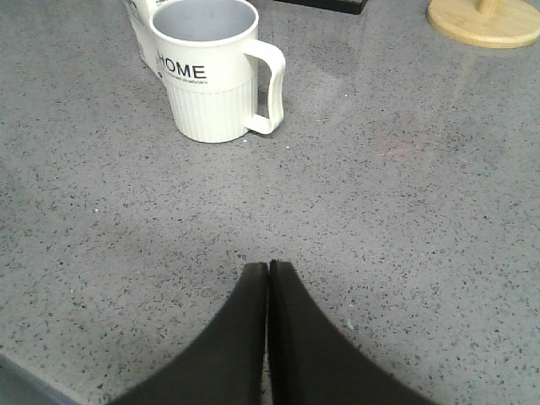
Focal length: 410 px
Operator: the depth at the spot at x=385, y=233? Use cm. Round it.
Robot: about 31 centimeters
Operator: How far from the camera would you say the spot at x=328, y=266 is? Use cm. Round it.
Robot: about 29 centimeters
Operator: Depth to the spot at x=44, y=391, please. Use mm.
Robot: about 241 millimeters
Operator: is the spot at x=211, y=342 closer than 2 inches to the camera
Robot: no
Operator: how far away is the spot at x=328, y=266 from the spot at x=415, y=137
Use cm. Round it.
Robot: about 16 centimeters
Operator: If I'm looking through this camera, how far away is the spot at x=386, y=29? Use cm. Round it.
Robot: about 50 centimeters
